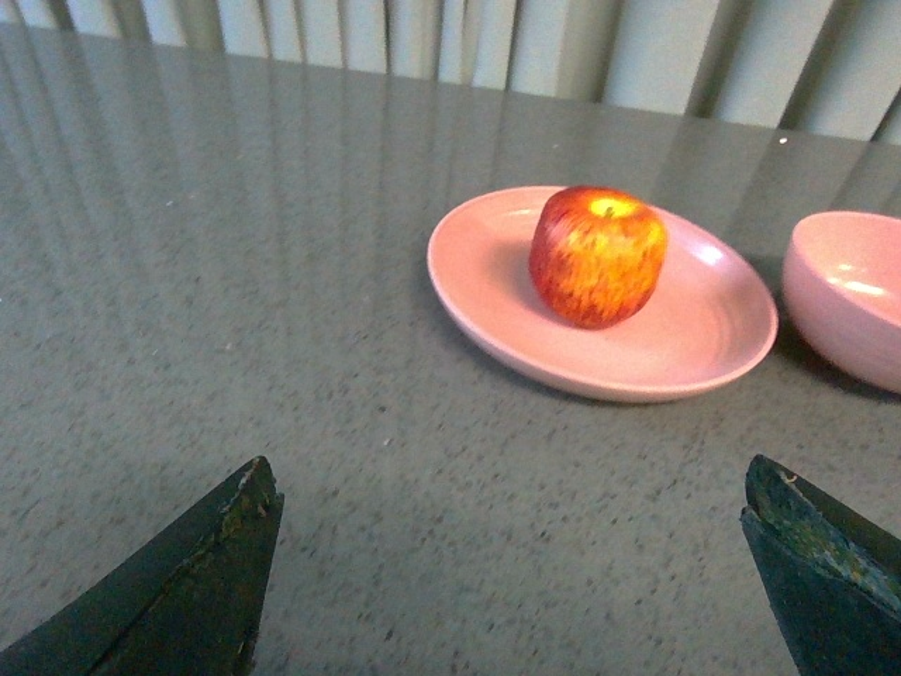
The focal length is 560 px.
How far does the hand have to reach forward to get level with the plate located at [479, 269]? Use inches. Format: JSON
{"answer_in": 9.5}
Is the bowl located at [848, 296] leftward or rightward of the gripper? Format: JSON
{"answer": "right"}
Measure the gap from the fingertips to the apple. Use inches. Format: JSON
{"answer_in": 7.5}
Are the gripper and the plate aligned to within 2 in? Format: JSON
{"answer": false}
